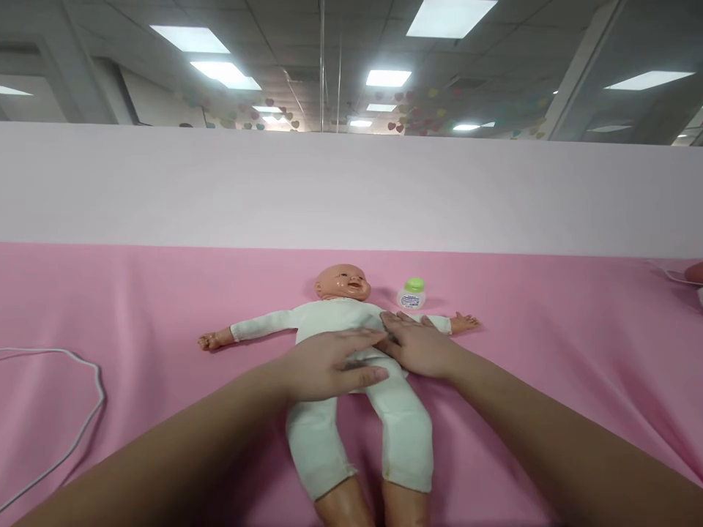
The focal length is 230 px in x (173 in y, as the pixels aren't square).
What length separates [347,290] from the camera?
447 millimetres

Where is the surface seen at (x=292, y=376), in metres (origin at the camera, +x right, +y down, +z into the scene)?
(-0.064, 0.163, 0.250)

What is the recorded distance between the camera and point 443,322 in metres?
0.45

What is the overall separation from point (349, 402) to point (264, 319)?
22.0 cm

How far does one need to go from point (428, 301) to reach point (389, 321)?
0.651ft

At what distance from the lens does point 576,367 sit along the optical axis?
0.41m

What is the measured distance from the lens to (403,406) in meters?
0.27

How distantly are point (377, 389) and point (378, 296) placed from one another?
1.016ft

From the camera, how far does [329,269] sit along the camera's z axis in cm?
51.3

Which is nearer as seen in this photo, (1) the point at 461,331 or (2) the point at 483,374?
(2) the point at 483,374

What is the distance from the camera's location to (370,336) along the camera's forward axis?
31.5cm

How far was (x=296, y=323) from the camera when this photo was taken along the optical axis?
0.42 m

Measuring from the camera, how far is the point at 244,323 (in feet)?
1.35

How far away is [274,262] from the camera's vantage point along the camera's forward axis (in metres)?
0.73

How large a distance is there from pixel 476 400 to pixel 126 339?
0.57 m

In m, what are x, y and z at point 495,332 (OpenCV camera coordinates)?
(0.278, 0.177, 0.471)

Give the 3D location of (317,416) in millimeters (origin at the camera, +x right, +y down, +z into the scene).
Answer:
(-38, 227, 260)

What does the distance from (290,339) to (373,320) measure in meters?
0.16

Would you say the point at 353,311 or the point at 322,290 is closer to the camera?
the point at 353,311

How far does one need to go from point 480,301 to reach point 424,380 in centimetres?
30.7

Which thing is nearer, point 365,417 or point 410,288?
point 365,417
